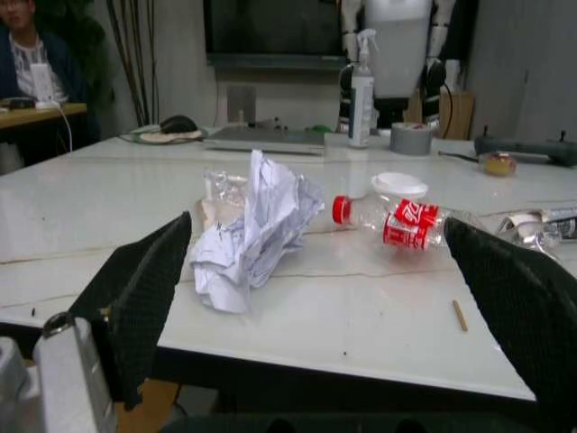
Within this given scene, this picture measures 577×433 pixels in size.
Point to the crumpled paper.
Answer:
(253, 230)

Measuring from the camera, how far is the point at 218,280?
11.40 inches

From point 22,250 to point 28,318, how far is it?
13.2cm

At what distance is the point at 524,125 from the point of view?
4.392ft

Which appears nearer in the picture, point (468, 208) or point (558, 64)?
point (468, 208)

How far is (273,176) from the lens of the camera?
36.0 cm

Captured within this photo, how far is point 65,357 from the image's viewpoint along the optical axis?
0.063 metres

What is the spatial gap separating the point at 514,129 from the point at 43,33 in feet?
9.271

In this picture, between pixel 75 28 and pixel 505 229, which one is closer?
pixel 505 229

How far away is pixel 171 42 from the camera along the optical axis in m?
2.525

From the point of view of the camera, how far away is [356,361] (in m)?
0.245

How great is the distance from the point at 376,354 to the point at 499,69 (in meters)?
1.915

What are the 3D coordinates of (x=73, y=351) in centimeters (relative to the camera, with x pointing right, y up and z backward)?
(-4.7, -2.2, -6.4)

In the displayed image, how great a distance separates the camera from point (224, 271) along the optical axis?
11.55 inches

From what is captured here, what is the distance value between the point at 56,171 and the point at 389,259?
2.137 feet

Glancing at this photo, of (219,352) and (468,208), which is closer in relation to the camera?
(219,352)

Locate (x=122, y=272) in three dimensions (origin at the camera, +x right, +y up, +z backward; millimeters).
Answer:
(-48, -12, -85)

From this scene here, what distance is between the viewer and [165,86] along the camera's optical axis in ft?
8.646
